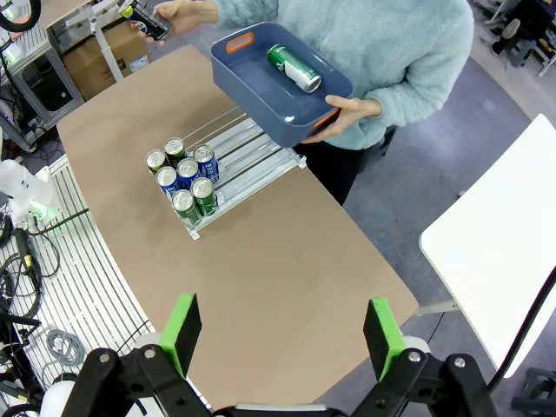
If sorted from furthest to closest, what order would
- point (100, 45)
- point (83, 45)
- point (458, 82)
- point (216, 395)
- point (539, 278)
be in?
point (458, 82) → point (83, 45) → point (100, 45) → point (539, 278) → point (216, 395)

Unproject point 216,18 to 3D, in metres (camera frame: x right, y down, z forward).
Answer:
(-0.147, -0.487, 0.650)

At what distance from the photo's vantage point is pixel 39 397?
26.84 inches

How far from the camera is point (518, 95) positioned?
239.4 centimetres

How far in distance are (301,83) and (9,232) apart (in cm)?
114.7

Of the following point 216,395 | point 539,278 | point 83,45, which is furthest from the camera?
point 83,45

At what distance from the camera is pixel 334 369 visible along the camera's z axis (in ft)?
2.342

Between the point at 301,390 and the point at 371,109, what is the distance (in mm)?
680

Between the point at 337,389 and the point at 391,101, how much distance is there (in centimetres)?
147.8

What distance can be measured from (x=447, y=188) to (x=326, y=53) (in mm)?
1656

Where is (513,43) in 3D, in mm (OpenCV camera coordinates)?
(2664, -1939, 2360)

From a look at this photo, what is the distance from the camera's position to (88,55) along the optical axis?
1.666m

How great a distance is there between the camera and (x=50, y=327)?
80.0 centimetres

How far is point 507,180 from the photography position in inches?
36.85

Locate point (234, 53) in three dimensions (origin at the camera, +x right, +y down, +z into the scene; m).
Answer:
(-0.096, -0.377, 0.649)

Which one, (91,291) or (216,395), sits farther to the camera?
(91,291)

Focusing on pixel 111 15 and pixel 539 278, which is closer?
pixel 539 278

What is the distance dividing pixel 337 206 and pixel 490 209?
56.3 centimetres

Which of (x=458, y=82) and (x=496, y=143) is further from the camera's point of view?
(x=458, y=82)

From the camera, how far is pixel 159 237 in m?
0.798

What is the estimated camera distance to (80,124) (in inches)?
35.54

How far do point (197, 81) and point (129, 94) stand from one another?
0.246 m

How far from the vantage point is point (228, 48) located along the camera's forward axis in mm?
626
